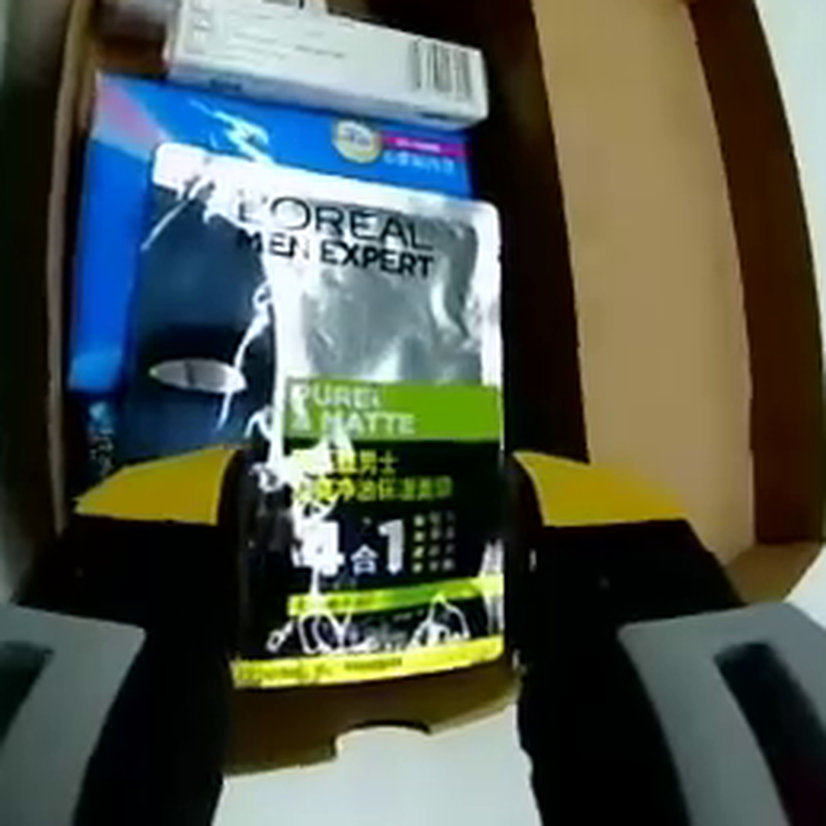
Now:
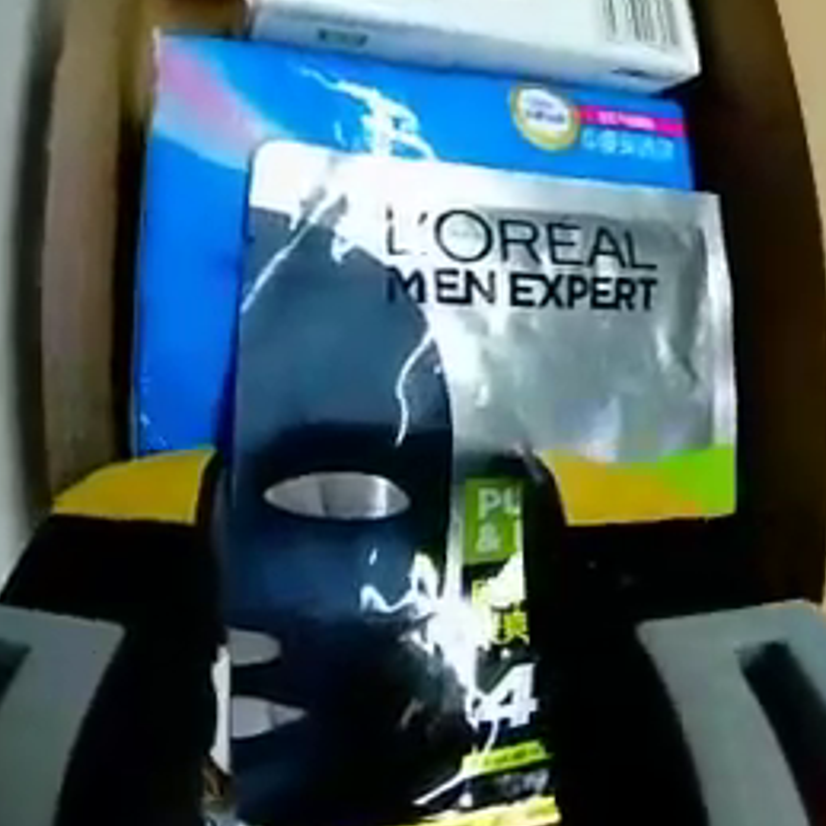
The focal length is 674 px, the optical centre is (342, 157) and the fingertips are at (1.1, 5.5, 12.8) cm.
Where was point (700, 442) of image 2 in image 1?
[469, 380]
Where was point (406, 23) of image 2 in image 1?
[267, 77]
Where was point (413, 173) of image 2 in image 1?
[260, 171]
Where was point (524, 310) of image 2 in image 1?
[330, 266]
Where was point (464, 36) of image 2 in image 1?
[305, 86]
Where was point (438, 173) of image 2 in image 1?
[277, 172]
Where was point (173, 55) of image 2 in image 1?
[109, 87]
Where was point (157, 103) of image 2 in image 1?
[95, 118]
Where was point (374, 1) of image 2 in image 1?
[248, 62]
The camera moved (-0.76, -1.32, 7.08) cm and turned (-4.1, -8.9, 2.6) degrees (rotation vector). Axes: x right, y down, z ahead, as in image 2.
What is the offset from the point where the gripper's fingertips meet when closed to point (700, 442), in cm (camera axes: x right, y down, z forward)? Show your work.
Same point in image 1: (469, 380)
Lens distortion: too large to triangulate
Depth ≈ 13.5 cm
Right of the camera ≈ 8.6 cm
Down from the camera ≈ 6.9 cm
From the fingertips = (right, down, depth) - fingertips = (8.6, 6.9, 13.5) - (1.1, 5.5, 12.8) = (7.5, 1.4, 0.7) cm
Between the fingers? no
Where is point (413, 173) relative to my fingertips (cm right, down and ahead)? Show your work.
Same point in image 1: (260, 171)
Lens distortion: small
Without the rotation = (260, 171) rotated by (4.1, 8.9, -2.6) degrees = (365, 124)
Disparity in y = 124 - 173 = -49 px
Pixels from centre = 124 - 157 = -33 px
Depth = (focal length · move down - pixels from centre · move ahead) / disparity = (674 · (-1.32) - (-33) · 7.08) / (-49) = (-889.68 - (-233.64)) / (-49) = -656.04 / (-49) = 13.4 cm
Right of the camera = (x - centre x) · depth / focal length = (413 - 342) · 13.4 / 674 = 1.4 cm
Down from the camera = (y - centre y) · depth / focal length = (173 - 157) · 13.4 / 674 = 0.3 cm
From the fingertips = (right, down, depth) - fingertips = (1.4, 0.3, 13.4) - (1.1, 5.5, 12.8) = (0.3, -5.2, 0.6) cm
Between the fingers? no
